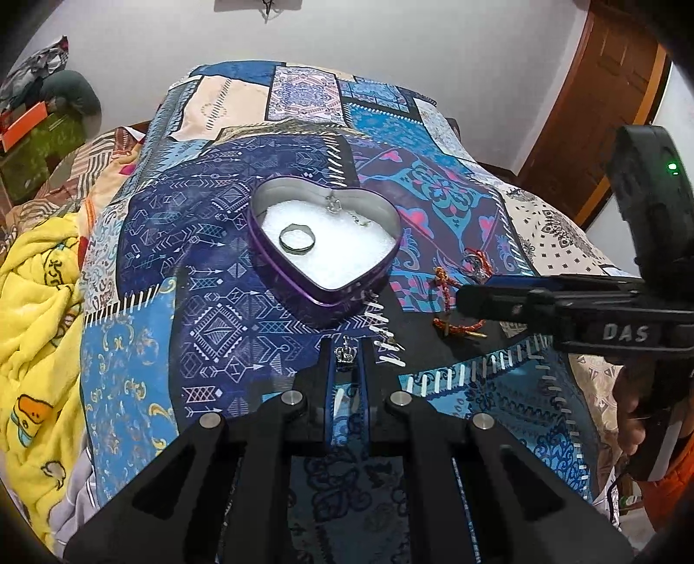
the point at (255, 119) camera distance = 403 millimeters
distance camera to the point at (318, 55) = 971 millimeters
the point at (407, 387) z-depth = 131 millimeters
